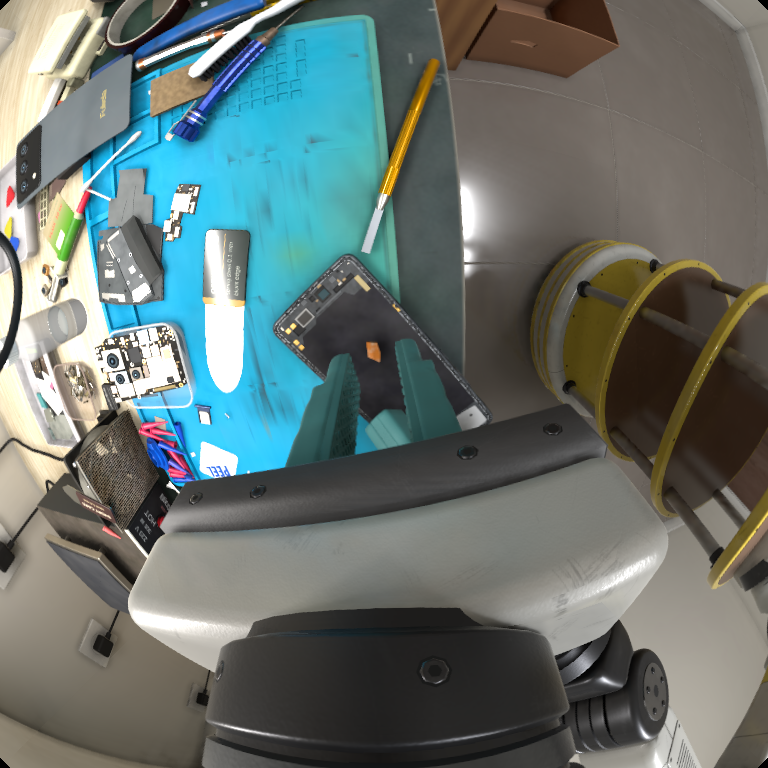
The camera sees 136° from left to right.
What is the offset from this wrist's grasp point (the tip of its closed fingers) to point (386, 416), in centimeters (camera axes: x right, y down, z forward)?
(0.6, 3.0, 1.2)

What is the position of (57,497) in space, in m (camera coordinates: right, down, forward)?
(-0.398, 0.138, 0.230)

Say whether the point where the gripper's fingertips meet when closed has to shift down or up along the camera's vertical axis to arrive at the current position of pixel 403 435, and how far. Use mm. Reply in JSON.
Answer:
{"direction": "down", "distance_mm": 41}

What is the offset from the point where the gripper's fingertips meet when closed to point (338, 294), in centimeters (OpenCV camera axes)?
(-2.4, -4.5, 1.0)

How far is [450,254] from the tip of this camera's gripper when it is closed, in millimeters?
87

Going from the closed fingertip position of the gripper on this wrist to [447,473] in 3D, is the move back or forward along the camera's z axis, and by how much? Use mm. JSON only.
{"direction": "back", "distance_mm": 122}

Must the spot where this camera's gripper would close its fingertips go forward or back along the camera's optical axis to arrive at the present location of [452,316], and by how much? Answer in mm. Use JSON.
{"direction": "forward", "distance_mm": 28}

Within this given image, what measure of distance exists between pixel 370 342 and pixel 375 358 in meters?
0.011

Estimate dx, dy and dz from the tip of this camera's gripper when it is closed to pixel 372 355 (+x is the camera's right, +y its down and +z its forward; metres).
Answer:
(-0.004, -0.008, 0.025)

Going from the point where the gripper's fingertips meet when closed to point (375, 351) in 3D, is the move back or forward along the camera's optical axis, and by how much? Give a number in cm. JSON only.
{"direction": "forward", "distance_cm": 2.4}

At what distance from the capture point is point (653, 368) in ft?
1.907

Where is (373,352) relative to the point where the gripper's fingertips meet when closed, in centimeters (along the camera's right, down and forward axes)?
(-0.3, -1.0, 2.4)

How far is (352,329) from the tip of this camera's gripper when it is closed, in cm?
3.6

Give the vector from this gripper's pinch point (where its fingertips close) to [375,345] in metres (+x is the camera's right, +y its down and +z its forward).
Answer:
(-0.001, -0.014, 0.022)

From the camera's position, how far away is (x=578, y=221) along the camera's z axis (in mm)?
831

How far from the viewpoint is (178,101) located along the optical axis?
0.127 meters

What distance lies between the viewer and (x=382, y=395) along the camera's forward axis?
0.745 feet

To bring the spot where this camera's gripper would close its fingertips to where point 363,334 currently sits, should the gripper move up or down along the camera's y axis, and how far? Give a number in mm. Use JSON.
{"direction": "up", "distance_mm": 22}
